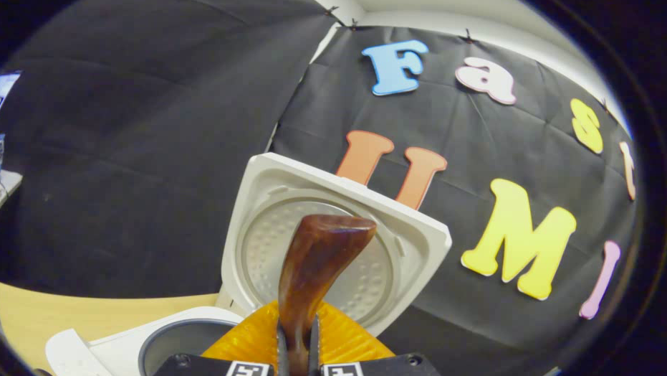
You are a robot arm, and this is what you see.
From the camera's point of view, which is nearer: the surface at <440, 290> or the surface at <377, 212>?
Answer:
surface at <377, 212>
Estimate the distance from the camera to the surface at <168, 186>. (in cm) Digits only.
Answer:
62.4
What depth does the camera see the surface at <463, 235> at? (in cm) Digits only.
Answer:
51.4
